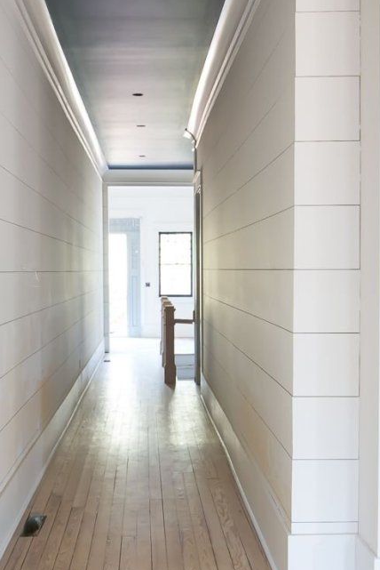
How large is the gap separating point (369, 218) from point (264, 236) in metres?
0.80

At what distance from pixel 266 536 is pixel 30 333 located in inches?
67.5

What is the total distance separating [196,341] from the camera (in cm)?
756

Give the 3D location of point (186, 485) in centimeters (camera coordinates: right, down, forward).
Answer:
(-2, 121, 402)

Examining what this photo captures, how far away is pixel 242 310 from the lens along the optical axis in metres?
3.92

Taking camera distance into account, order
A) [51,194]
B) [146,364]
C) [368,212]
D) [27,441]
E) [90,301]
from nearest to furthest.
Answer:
[368,212] < [27,441] < [51,194] < [90,301] < [146,364]

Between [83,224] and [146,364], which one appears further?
[146,364]

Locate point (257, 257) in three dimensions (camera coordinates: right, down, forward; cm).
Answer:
(34, -14, 338)

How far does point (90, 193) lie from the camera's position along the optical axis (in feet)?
26.0

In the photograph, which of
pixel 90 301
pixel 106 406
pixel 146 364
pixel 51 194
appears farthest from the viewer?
pixel 146 364

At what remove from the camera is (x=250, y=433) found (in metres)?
3.57

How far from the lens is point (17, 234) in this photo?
3382mm

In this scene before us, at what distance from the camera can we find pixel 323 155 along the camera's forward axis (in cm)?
252

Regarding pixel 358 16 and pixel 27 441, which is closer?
pixel 358 16

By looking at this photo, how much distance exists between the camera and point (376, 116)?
2.36 metres

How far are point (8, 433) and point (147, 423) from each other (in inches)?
102

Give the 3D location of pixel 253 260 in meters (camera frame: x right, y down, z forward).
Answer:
(0.33, -0.13, 3.49)

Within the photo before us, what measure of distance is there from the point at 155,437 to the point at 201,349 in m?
2.19

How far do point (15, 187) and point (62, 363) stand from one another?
227cm

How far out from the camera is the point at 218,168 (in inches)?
204

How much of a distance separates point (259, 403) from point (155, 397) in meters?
3.73

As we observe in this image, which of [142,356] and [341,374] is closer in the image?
[341,374]

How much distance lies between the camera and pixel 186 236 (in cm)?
1314
